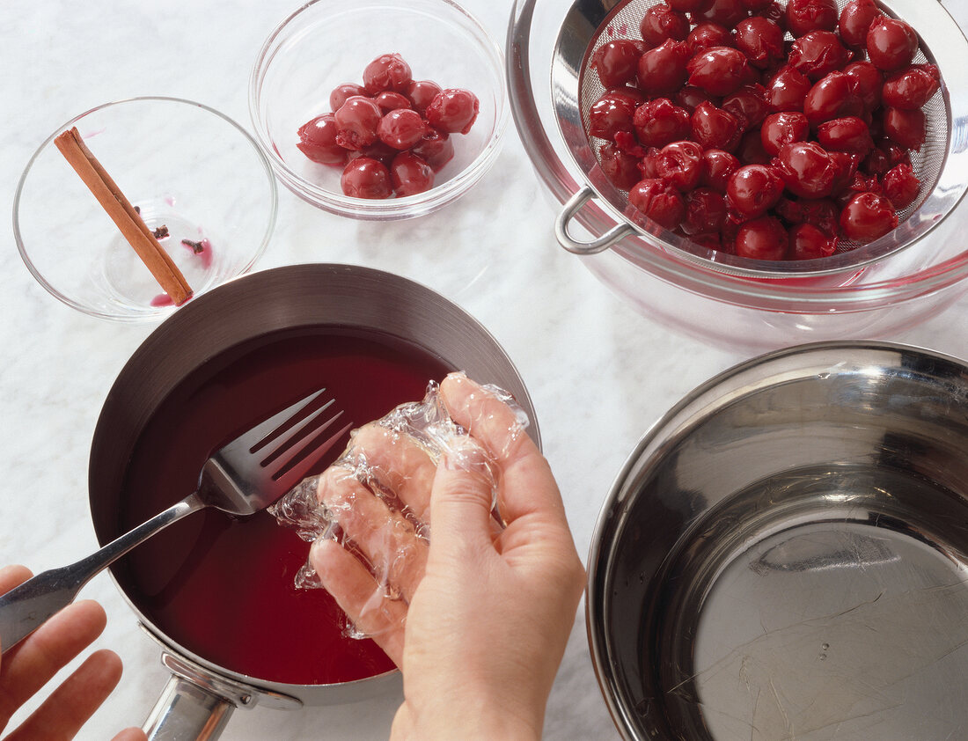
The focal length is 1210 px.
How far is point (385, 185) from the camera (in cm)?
51.9
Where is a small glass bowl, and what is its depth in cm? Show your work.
Location: (165, 192)
Endpoints: (19, 250), (267, 165)
Size in the image = sqrt((267 - 19)^2 + (250 - 165)^2) = 262 px
Real size ≈ 11.7 cm
Distance = focal length * real size / size in the image = 1210 * 11.7 / 262 = 54.0 cm
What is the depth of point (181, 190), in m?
0.55
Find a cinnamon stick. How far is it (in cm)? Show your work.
Location: (124, 216)
Endpoints: (64, 133), (186, 299)
Size in the image = sqrt((186 - 64)^2 + (299 - 133)^2) = 206 px
Real size ≈ 8.7 cm
Distance = focal length * real size / size in the image = 1210 * 8.7 / 206 = 51.1 cm
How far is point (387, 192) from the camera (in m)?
0.52
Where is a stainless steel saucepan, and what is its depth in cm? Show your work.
Location: (197, 346)
Endpoints: (147, 729), (341, 268)
Size in the image = sqrt((341 - 147)^2 + (729 - 268)^2) = 500 px
Real size ≈ 19.3 cm
Distance = focal length * real size / size in the image = 1210 * 19.3 / 500 = 46.7 cm
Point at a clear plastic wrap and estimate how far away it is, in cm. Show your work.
Location: (391, 498)
Endpoints: (319, 587), (486, 385)
Size in the image = sqrt((486 - 319)^2 + (587 - 385)^2) = 262 px
Real size ≈ 9.7 cm
Distance = focal length * real size / size in the image = 1210 * 9.7 / 262 = 44.8 cm
